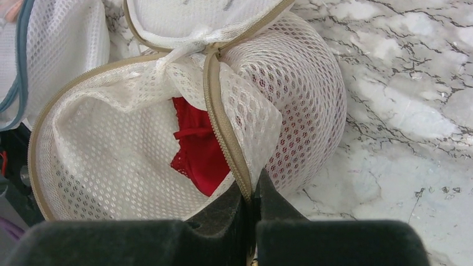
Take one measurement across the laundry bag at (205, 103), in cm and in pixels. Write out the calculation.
True size ~ 20.0 cm
Edges: (48, 103), (344, 103)
Apparent size = 344 - 48 = 296 px
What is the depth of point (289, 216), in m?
0.08
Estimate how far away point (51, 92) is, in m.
0.26
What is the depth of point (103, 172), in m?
0.19
